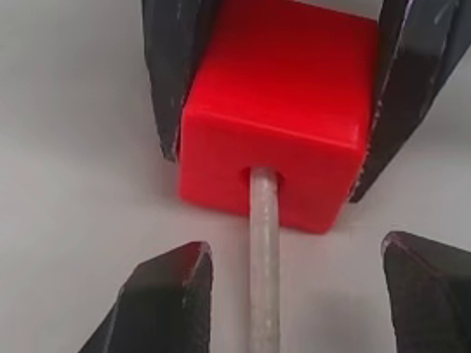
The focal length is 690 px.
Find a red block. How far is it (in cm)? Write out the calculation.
Pixel: (282, 89)
Edges: (192, 90), (367, 132)
Size in the image = sqrt((367 - 192)^2 + (132 - 90)^2) = 180 px
True size ≈ 2.8 cm
Distance = focal length * true size / size in the image = 690 * 2.8 / 180 = 10.7 cm
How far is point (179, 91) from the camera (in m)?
0.111
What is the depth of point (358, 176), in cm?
11.3
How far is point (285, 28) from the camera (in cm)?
11.5
